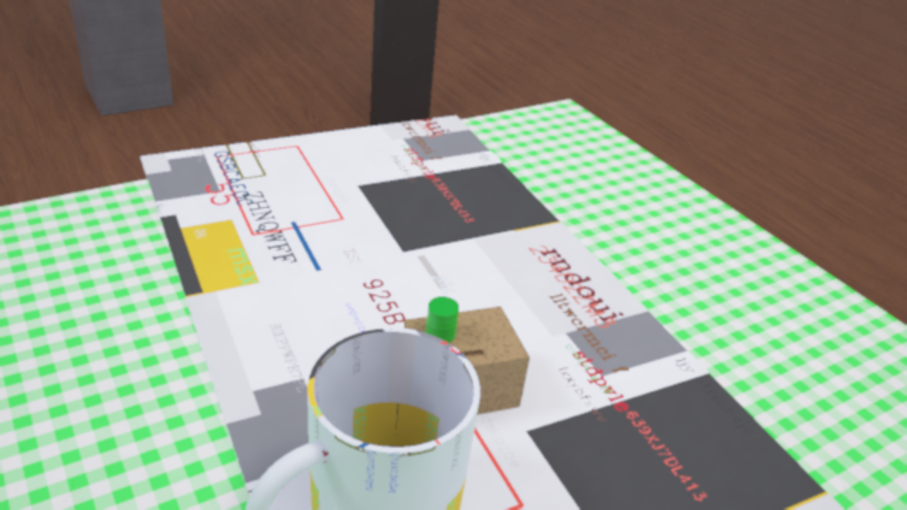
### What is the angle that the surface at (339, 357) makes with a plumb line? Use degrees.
1

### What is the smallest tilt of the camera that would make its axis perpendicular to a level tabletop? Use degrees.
54

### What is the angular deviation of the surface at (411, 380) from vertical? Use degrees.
0

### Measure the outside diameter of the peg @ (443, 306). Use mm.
18

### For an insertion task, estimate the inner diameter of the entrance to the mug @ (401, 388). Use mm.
73

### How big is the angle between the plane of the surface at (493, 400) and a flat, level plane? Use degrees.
90

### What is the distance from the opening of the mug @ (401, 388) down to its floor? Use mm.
84

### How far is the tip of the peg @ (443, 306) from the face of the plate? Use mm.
21

